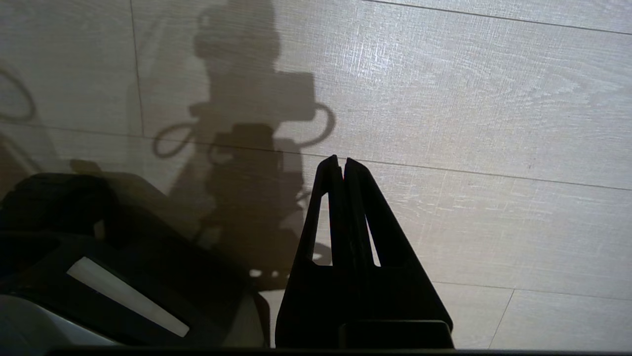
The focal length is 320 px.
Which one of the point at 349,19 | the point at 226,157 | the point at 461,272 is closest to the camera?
the point at 349,19

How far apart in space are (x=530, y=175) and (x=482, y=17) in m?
0.236

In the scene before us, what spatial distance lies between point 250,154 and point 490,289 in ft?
1.520

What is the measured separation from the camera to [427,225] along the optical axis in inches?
19.52

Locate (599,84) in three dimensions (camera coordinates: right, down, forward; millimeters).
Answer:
(368, -122, 415)

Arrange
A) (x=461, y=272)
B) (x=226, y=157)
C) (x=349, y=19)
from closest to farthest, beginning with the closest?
(x=349, y=19) → (x=226, y=157) → (x=461, y=272)

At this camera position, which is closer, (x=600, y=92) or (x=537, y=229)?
(x=600, y=92)

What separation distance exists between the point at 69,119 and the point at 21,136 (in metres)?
0.078

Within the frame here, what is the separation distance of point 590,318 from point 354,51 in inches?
25.04

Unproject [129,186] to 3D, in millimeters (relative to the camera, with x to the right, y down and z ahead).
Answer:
(-282, 14, 470)

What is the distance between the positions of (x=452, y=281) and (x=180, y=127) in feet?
1.623

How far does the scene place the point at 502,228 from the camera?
0.499 metres

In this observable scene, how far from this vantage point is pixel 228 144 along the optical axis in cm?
44.5

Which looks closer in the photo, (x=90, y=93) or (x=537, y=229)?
(x=90, y=93)

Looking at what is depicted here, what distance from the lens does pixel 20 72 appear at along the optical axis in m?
0.407

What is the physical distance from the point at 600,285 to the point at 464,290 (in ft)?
0.770

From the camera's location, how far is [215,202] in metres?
0.481

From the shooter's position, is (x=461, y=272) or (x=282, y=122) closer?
(x=282, y=122)

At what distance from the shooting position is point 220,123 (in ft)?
1.421

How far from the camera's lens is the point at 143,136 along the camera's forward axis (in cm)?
44.0

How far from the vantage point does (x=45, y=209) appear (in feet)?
1.240

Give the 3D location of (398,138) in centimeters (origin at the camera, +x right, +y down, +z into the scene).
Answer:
(11.0, -5.4, 44.2)

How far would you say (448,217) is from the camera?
1.612 ft
